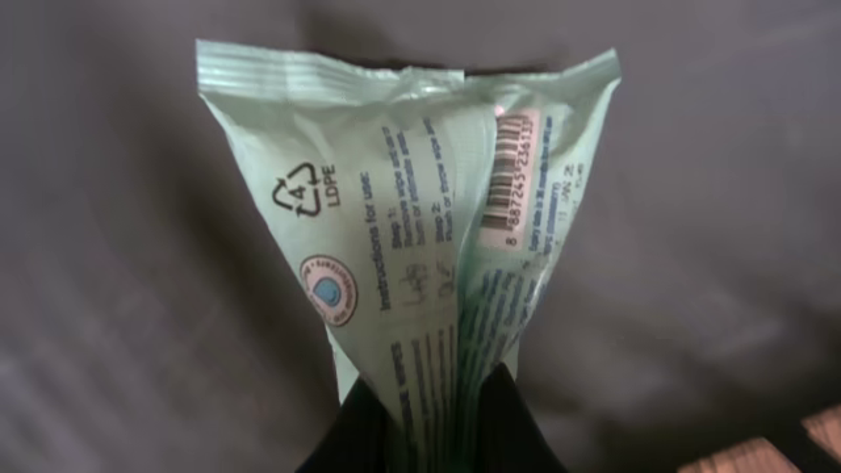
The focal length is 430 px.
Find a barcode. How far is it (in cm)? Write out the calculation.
Pixel: (506, 202)
Endpoints: (499, 248), (521, 110)
Apparent size = √((521 - 499)² + (248 - 110)²) = 140 px
Actual size ≈ 3.2 cm
Distance = focal length · actual size / apparent size = 430 · 3.2 / 140 = 9.8 cm
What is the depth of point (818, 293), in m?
0.122
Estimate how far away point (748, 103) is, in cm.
11.1
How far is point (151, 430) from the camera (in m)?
0.123
